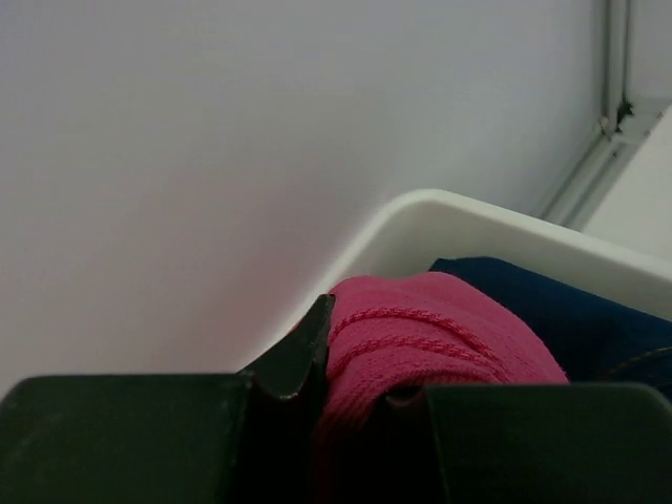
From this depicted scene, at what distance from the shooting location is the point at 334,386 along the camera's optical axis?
0.079 m

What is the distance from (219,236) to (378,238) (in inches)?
5.13

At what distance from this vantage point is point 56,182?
0.622 ft

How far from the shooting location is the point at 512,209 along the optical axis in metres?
0.482

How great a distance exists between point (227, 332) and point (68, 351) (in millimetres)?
97

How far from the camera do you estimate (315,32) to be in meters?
0.245

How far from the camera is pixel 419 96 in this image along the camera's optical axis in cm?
32.1

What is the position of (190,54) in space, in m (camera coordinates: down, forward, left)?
(-0.101, 0.206, 0.077)

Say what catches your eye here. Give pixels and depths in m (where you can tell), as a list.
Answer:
- navy trousers (599, 315)
- magenta trousers (441, 326): 0.098 m

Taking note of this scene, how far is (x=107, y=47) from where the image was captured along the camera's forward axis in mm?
183

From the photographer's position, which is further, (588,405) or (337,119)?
(337,119)

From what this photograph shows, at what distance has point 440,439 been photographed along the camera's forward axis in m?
0.031

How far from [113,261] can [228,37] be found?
0.442 ft

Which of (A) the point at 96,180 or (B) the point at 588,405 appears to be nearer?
(B) the point at 588,405

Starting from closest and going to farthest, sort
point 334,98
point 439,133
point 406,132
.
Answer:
point 334,98
point 406,132
point 439,133

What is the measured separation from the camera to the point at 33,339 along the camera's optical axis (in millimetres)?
209

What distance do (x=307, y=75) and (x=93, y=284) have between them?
0.566ft

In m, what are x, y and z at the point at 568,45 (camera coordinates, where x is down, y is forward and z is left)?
(-0.215, 0.421, -0.236)
